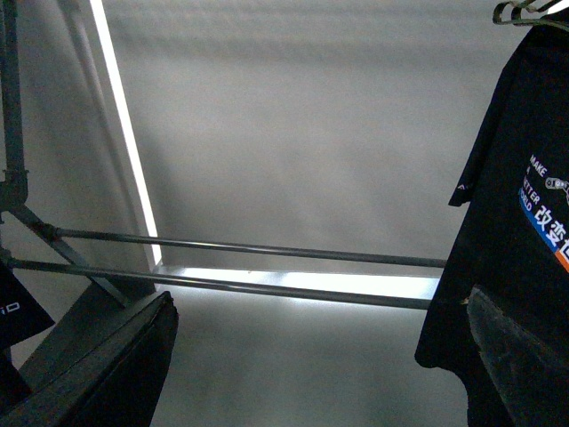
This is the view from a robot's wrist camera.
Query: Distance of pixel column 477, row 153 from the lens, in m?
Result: 0.632 m from the camera.
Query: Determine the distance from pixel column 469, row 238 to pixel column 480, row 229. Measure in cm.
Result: That's roughly 2.6 cm.
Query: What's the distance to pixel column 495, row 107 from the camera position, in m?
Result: 0.592 m, roughly.
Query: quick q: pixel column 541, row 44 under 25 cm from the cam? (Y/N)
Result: N
